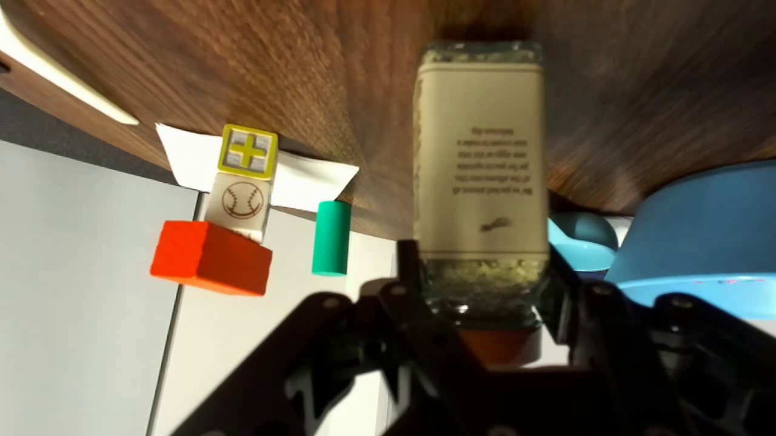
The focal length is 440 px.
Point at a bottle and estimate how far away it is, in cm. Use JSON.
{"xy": [481, 179], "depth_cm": 14.0}
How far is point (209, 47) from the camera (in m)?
0.181
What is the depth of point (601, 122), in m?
0.207
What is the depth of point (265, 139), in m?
0.251
